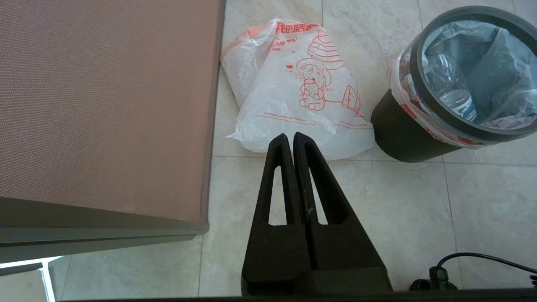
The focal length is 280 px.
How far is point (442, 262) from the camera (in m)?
0.647
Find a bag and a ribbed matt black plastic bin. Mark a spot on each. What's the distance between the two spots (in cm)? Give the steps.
Bag: pixel (293, 86), depth ≈ 62.8 cm
Ribbed matt black plastic bin: pixel (405, 141), depth ≈ 60.5 cm
Offset in the image plane ≈ 27.5 cm
Depth offset = 62.8 − 60.5 = 2.3 cm
Distance = √(offset in the image plane² + depth offset²) = √(27.5² + 2.3²) = 27.6 cm
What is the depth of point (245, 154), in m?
0.709
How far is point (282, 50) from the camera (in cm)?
69.8
